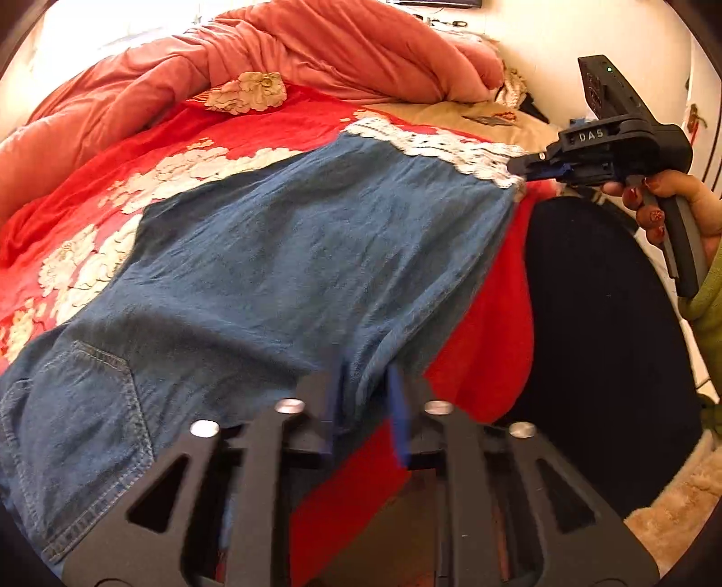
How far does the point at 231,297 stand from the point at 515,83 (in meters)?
1.797

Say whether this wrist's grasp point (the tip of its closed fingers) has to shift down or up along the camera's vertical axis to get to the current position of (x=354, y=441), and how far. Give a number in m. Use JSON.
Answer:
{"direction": "down", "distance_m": 0.029}

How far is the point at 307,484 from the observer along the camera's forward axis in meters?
0.090

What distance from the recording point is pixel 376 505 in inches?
4.19

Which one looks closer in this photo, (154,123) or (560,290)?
(560,290)

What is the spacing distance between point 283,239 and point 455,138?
242mm

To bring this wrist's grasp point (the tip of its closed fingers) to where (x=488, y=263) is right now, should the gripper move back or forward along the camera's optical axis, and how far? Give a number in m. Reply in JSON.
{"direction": "forward", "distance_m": 0.033}

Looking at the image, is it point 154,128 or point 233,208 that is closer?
point 233,208

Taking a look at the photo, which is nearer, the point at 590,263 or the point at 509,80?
the point at 590,263

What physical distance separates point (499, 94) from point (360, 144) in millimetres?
1431

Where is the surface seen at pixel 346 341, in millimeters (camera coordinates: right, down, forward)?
(-6, 24, 122)

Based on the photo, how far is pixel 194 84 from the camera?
386 mm

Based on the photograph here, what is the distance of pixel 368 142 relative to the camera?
246 millimetres

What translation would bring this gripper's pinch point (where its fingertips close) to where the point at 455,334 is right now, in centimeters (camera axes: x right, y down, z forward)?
(5.1, -1.0, 0.9)

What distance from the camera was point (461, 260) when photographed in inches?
6.17

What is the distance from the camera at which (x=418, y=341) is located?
126mm

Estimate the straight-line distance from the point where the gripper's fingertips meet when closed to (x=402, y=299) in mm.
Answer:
36

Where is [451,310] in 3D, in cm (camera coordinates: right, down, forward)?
(4.7, 1.2, 13.8)

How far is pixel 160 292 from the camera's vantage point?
12.9 centimetres

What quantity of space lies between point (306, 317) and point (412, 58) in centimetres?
59.6

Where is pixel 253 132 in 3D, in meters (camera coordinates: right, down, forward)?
(-0.172, -0.253, 0.376)

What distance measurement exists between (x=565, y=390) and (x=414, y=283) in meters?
0.123

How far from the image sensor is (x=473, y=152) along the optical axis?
24.1 centimetres

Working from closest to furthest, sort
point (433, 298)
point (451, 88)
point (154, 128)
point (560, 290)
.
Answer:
point (433, 298)
point (560, 290)
point (154, 128)
point (451, 88)

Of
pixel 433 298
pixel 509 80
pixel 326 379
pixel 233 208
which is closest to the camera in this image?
pixel 326 379

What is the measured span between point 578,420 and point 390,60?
0.652 meters

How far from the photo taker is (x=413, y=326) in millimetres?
127
